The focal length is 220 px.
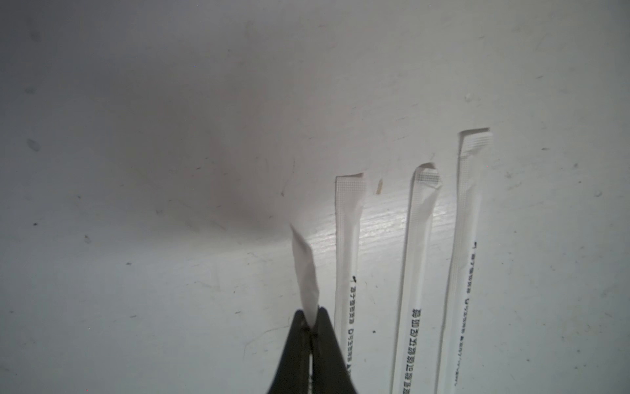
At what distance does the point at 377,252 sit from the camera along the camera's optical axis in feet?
0.425

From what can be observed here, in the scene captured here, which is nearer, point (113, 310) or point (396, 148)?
point (396, 148)

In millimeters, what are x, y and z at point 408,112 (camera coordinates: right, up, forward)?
(47, 36, 106)

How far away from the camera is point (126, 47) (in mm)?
94

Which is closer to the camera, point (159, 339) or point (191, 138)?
point (191, 138)

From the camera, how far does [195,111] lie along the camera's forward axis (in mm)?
103

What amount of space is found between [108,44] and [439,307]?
219 mm

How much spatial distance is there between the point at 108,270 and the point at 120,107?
0.086 metres

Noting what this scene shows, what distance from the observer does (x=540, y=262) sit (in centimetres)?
13.6

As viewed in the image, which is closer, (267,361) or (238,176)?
(238,176)

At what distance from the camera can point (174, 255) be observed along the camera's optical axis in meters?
0.125

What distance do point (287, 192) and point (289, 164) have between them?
0.046 feet

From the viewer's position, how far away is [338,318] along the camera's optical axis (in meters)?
0.143

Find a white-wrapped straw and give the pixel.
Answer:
(304, 270)

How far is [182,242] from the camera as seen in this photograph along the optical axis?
123 millimetres

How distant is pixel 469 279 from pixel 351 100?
12.6 cm

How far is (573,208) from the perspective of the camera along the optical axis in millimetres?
126

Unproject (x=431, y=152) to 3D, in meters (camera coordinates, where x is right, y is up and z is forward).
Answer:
(0.061, 0.019, 0.113)
